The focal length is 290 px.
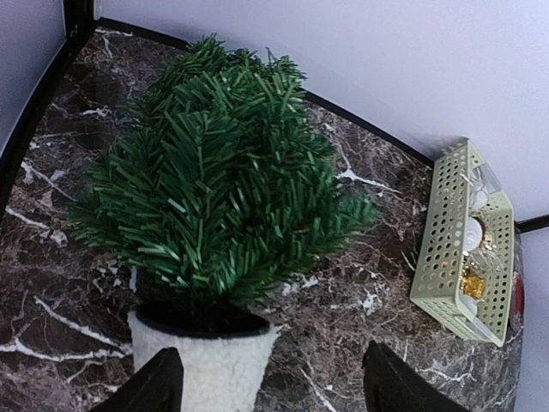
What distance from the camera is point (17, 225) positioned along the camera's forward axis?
0.19 meters

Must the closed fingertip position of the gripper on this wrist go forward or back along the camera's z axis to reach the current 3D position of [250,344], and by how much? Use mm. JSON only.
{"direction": "forward", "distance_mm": 66}

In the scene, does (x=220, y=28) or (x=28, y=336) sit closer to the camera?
(x=28, y=336)

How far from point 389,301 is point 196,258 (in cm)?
28.0

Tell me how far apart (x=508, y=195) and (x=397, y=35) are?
56.0 cm

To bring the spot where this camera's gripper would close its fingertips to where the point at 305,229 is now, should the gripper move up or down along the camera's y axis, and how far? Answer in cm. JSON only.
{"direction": "up", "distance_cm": 4.0}

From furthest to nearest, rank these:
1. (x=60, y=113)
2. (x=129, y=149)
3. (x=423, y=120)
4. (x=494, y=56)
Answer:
(x=423, y=120)
(x=494, y=56)
(x=60, y=113)
(x=129, y=149)

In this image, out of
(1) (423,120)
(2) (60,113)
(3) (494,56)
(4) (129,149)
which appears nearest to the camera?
(4) (129,149)

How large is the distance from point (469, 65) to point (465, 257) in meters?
0.30

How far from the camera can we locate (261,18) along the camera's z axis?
0.29m

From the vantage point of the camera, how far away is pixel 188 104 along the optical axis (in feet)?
0.48

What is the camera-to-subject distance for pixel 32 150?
20.7 centimetres

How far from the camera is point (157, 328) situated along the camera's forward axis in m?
0.15

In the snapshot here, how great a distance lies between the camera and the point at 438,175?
441 mm

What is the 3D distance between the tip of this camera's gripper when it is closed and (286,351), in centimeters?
19.9

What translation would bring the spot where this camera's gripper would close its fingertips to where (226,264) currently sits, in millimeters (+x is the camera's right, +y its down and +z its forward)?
(-28, -18, 87)

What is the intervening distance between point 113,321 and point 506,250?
2.011ft

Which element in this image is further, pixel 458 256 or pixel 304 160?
pixel 458 256

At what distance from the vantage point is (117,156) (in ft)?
0.53

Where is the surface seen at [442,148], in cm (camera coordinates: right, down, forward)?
(31.6, -10.5, 46.1)

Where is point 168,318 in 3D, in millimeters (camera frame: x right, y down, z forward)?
(-67, 76, 183)

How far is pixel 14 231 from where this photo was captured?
0.19 metres

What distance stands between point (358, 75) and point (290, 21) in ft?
0.39

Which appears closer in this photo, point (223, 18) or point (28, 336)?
point (28, 336)

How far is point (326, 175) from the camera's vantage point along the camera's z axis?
6.94 inches

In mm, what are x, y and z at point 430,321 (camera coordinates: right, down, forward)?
(246, 172, 375)

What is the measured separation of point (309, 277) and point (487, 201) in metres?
0.44
